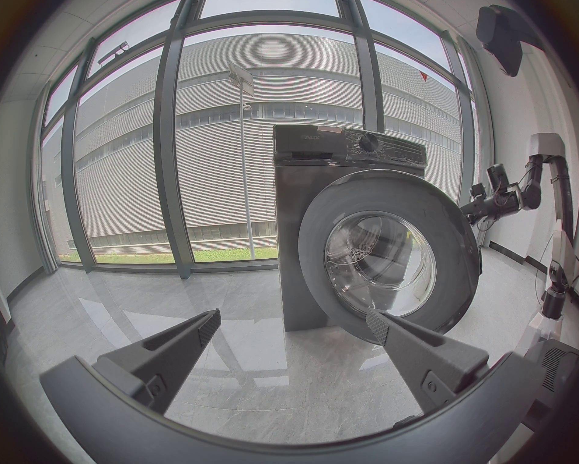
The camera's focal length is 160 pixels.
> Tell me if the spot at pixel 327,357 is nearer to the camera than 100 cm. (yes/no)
Yes
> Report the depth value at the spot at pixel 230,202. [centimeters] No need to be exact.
Approx. 109 cm
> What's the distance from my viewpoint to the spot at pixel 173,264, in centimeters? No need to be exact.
Approx. 117 cm
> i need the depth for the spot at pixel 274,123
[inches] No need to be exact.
Approx. 37 in
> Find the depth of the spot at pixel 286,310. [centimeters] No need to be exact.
Approx. 61 cm
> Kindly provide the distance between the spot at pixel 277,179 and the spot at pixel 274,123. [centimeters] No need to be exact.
Approx. 76 cm
